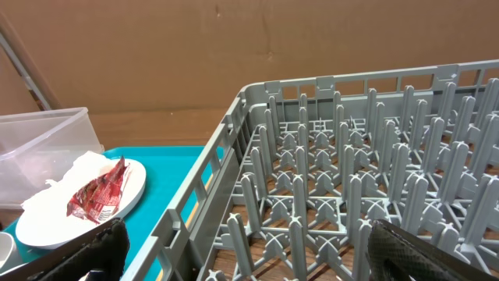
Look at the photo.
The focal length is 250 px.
> Is the plate at pixel <45, 229> close enough for the gripper's fingertips, given they can travel 200 mm at most? (Y/N)
N
> Left or right in the image: which way should the white napkin at pixel <92, 165> be moved to line up with the gripper?
right
> Does a 600 mm forward stroke of the gripper carry the fingertips past the white napkin at pixel <92, 165>? (Y/N)
Y
> Starting from the plate at pixel <45, 229>, which way in the image do you go to reach the white napkin at pixel <92, 165>: up or down?
up
